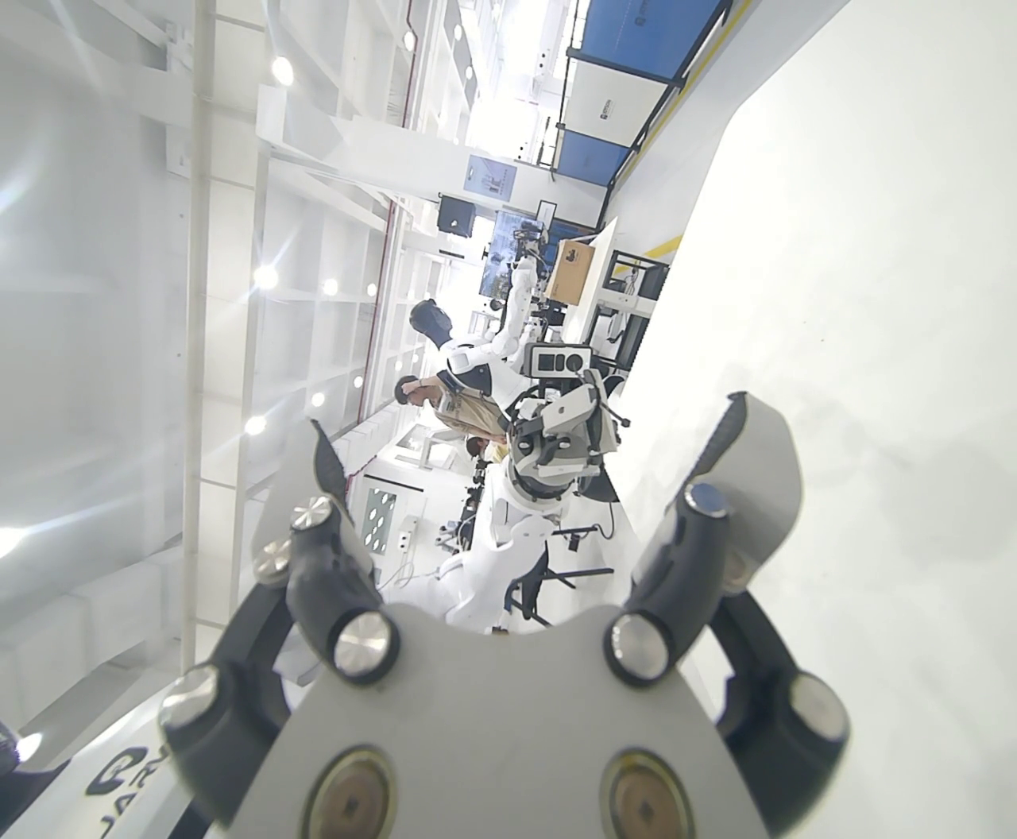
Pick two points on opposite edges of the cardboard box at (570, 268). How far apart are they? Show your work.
Real size ≈ 29.8 cm
Opposite edges: (562, 303), (577, 242)
Size in pixels = √((577 - 562)² + (303 - 242)²) = 63 px
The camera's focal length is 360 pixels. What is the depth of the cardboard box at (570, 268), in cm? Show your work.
Depth = focal length · real size / size in pixels = 360 · 29.8 / 63 = 170.3 cm
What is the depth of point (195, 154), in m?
2.89
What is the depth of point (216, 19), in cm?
276.1
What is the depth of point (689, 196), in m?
2.32
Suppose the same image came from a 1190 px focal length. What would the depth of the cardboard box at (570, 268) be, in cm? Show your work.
Depth = focal length · real size / size in pixels = 1190 · 29.8 / 63 = 562.9 cm
